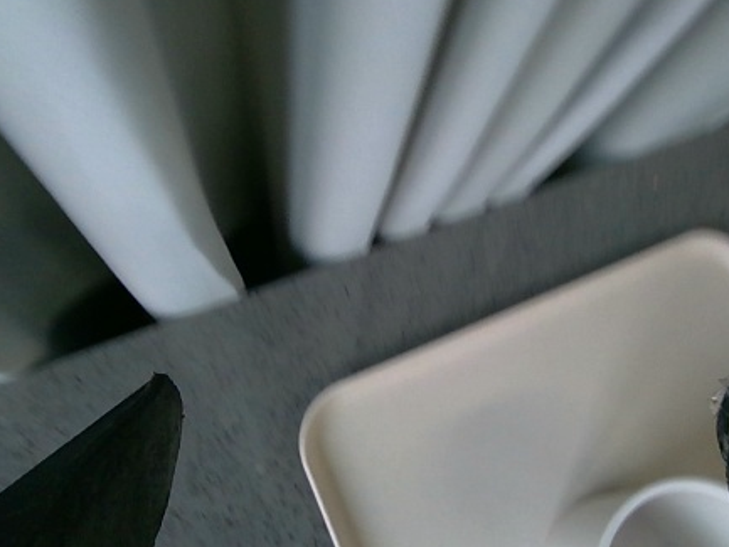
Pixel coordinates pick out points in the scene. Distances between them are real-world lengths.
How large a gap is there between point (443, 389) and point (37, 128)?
23.5 cm

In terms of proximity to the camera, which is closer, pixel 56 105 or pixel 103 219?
pixel 56 105

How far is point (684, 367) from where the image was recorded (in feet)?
1.214

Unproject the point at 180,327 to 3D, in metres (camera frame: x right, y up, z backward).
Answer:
(-0.097, -0.028, -0.359)

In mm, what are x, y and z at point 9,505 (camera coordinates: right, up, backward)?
(-38, -25, -73)

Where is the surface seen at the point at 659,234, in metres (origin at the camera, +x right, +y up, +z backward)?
(0.178, 0.024, -0.400)

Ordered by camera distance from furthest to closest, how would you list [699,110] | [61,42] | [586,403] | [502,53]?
1. [699,110]
2. [586,403]
3. [502,53]
4. [61,42]

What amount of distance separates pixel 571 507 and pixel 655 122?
22.8 cm

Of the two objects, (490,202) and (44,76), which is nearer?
(44,76)

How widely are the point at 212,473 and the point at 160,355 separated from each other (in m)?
0.067

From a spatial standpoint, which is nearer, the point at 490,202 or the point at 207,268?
the point at 207,268

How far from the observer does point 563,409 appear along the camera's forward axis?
35.6 centimetres

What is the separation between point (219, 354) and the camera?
0.355m

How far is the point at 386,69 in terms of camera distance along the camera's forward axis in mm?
229

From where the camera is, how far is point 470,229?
1.282ft

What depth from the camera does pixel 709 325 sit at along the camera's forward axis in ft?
1.250

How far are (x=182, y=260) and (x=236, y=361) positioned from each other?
67 mm

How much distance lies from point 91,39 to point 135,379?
21.5cm

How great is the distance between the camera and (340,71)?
0.758 ft

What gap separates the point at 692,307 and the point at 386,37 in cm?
27.0

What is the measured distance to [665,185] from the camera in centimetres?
41.1

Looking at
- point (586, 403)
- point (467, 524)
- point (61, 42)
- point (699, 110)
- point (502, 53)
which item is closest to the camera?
point (61, 42)

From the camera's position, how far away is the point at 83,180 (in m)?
0.225
